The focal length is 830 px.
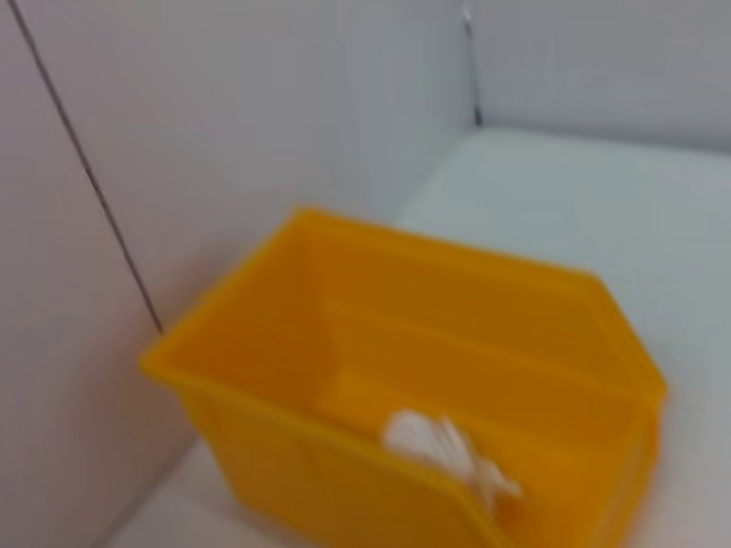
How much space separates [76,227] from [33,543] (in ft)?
0.539

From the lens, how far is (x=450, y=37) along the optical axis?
27.72 inches

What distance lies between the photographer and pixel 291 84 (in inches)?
21.29

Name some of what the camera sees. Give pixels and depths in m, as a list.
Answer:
- trash can (293,363): 0.495 m
- paper ball (443,448): 0.435 m

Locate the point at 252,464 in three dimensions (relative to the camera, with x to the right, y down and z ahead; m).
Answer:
(-0.057, 0.097, 0.426)

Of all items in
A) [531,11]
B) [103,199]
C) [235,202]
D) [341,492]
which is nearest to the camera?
[341,492]

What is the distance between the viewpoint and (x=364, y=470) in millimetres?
353

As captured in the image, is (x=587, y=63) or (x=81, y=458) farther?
(x=587, y=63)

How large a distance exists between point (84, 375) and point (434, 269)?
19.1 cm

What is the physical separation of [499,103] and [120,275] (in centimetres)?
42.3

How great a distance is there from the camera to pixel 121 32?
423 mm

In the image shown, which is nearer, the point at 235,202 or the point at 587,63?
the point at 235,202

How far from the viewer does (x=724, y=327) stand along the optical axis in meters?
0.514

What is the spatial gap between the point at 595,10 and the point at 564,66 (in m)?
0.056

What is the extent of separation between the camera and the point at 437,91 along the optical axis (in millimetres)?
703

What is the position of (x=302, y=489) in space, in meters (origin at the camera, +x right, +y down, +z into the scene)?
(-0.030, 0.105, 0.408)

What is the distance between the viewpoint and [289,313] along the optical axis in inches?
19.01

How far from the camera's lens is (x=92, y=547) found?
0.469 metres
